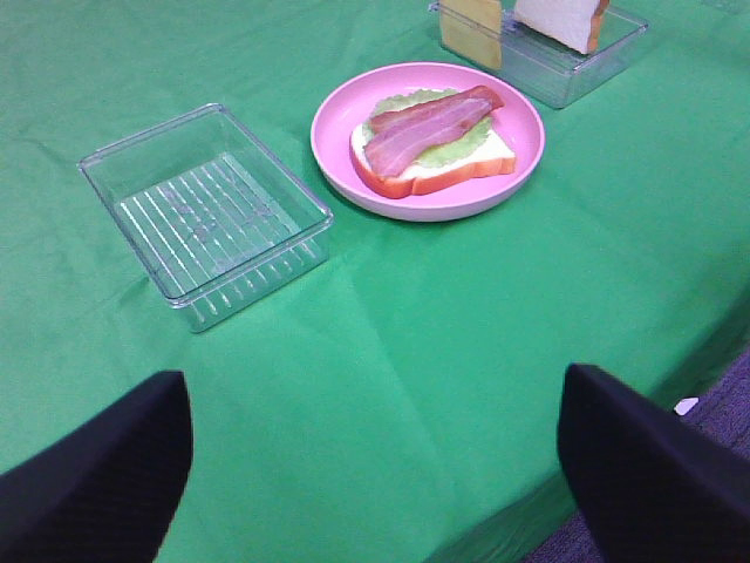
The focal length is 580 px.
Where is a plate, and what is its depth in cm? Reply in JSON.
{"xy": [349, 104], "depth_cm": 57.5}
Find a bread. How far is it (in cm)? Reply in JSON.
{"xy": [571, 22], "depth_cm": 63.9}
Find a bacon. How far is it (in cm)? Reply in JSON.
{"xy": [420, 129], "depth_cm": 52.6}
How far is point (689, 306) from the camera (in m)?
0.430
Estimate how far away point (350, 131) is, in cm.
56.4
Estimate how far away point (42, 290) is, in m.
0.456
